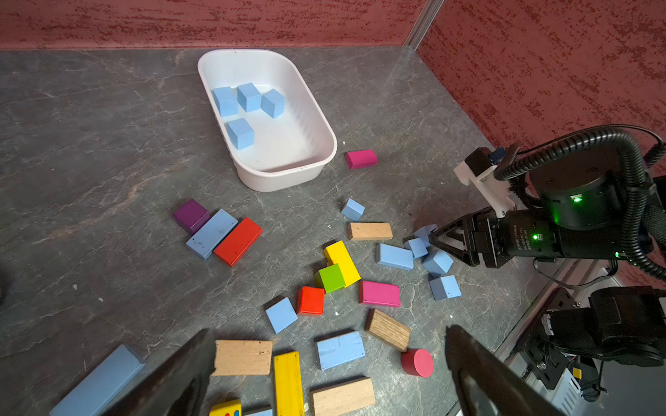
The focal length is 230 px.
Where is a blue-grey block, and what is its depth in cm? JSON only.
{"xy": [341, 350], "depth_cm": 29.2}
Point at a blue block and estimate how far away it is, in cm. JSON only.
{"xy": [220, 224], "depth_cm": 31.3}
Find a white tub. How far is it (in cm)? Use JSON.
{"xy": [290, 153], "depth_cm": 41.9}
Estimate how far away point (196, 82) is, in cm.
42.5
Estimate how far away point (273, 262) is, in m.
0.33
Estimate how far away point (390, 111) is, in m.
0.58
